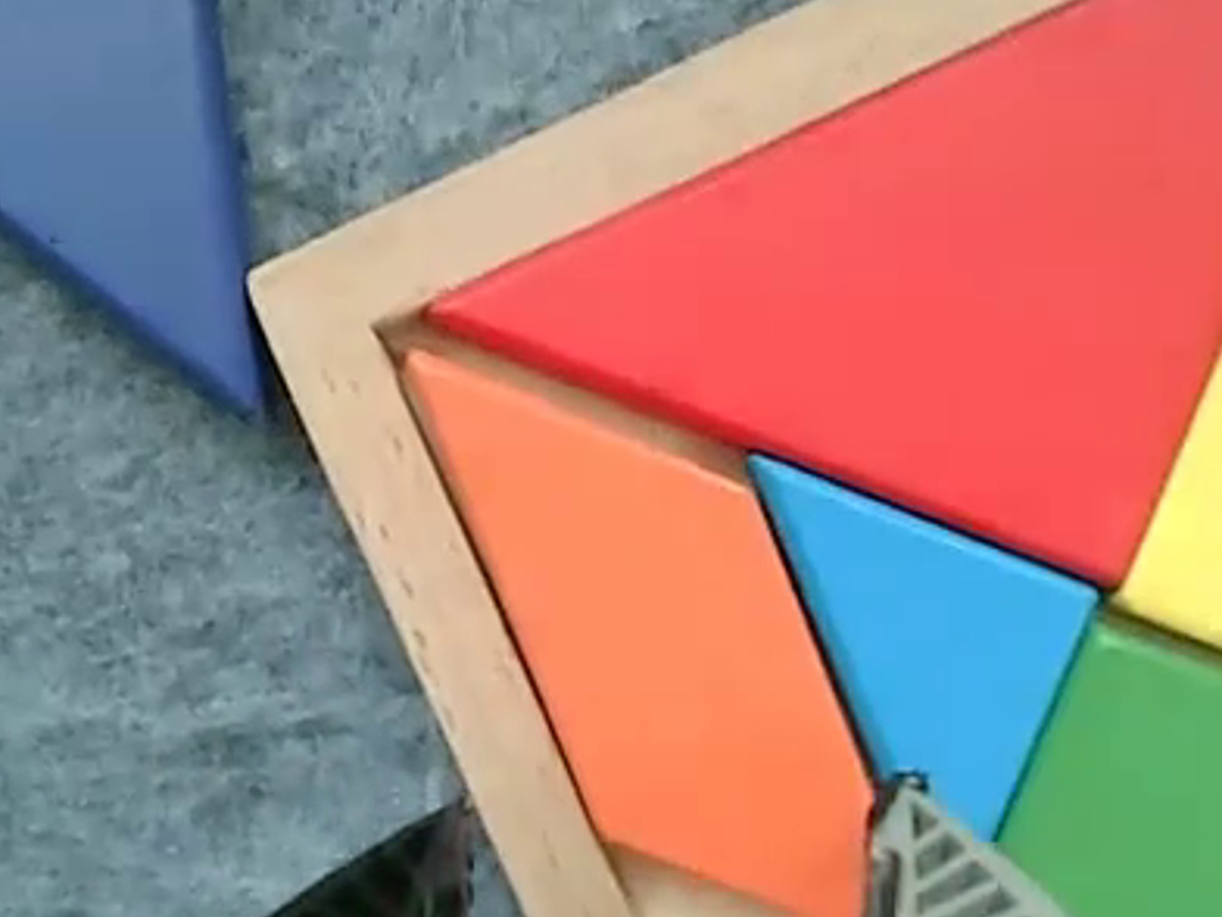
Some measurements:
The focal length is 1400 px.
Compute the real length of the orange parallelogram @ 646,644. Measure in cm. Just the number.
5.3
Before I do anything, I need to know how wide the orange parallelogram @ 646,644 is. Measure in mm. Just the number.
25
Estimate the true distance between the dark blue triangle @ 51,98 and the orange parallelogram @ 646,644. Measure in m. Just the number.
0.073
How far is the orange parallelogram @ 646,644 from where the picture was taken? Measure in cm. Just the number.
12.9
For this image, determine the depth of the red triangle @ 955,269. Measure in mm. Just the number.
125
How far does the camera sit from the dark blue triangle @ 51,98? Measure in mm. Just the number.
128
